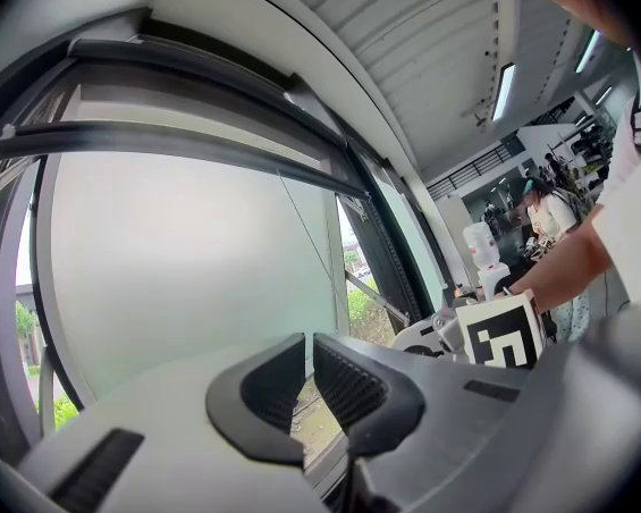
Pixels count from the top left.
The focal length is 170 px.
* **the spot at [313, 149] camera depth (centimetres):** 55.6
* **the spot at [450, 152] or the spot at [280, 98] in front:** spot at [280, 98]
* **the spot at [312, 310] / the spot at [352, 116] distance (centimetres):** 164.2
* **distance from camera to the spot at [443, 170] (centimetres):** 327.8
